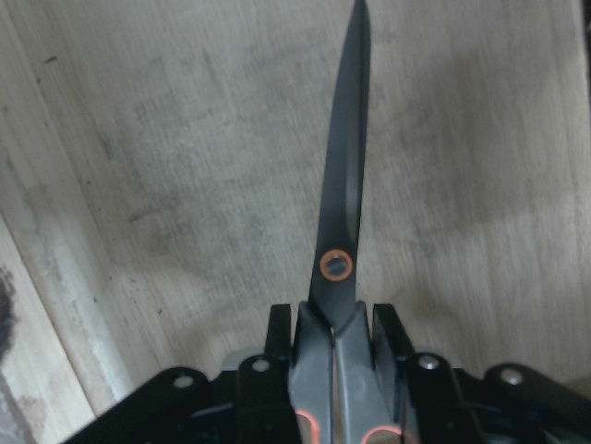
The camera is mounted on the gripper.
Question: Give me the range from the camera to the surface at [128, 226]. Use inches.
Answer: 7.0

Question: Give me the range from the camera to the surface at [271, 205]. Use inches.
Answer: 7.0

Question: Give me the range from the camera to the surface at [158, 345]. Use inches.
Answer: 7.5

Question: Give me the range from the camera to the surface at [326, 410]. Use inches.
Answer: 5.9

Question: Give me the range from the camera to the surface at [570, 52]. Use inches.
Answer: 6.8

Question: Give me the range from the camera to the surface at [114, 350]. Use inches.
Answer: 6.4

